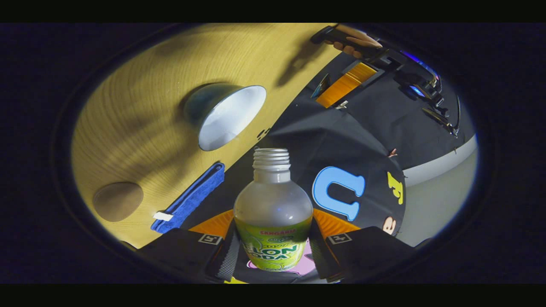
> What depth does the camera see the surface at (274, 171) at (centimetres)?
The camera is 9.7 centimetres from the surface at (274, 171).
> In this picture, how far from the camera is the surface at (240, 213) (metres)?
The surface at (240, 213) sits about 0.092 metres away.
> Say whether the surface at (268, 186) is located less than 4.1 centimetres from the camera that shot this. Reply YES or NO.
NO
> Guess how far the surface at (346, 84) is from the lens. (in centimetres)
The surface at (346, 84) sits about 13.4 centimetres away.
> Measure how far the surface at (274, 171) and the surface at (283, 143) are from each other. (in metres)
~0.543 metres
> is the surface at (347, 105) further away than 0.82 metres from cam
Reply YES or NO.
NO
